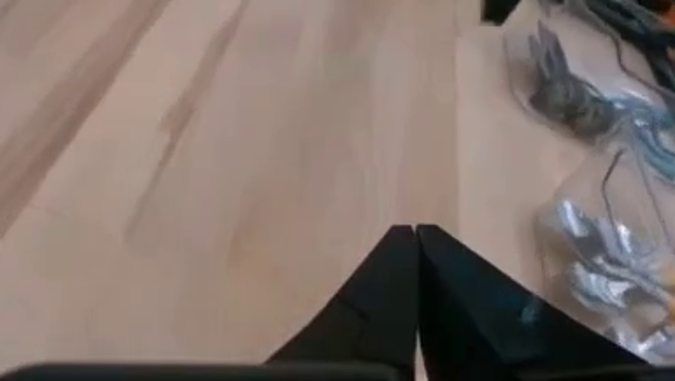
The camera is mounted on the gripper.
Q1. Now find how far the surface at (584, 181) is from the surface at (672, 246). Round it. Tell me briefly.
A1. I'd say 9 centimeters.

Q2. Roughly how much farther back than the surface at (202, 262) is the surface at (672, 246)? Round it. Tell me briefly.
A2. Depth difference is 19 centimeters.

Q3. distance from the surface at (418, 197) to the surface at (297, 216)? Round it. Tell me briefly.
A3. Straight line: 9 centimeters.

Q4. Which is nearer to the camera, would you say: the surface at (297, 216) or the surface at (28, 336)? Tell me briefly.
A4. Pretty sure it's the surface at (28, 336).

Q5. Find the distance between the surface at (202, 262) and the surface at (28, 336). Round it. Tell me briefly.
A5. Close to 8 centimeters.

Q6. Distance of the surface at (418, 197) from camera < 20 centimeters? (yes/no)
A6. No.

Q7. What is the depth value of the surface at (11, 267)? Round it. Tell me briefly.
A7. Approximately 24 centimeters.

